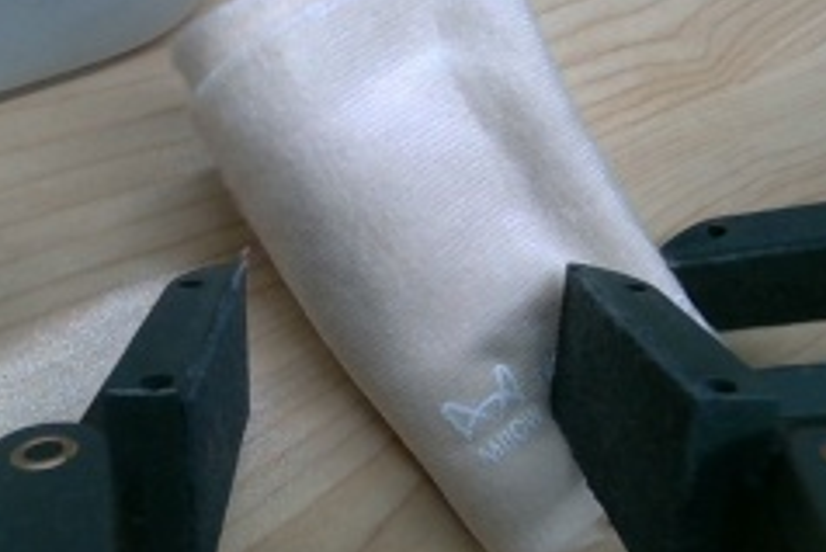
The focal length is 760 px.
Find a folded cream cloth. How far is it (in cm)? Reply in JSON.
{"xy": [432, 213], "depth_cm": 9.4}
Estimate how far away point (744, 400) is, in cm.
6.4
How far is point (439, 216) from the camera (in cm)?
9.5
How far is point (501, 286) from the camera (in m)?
0.094
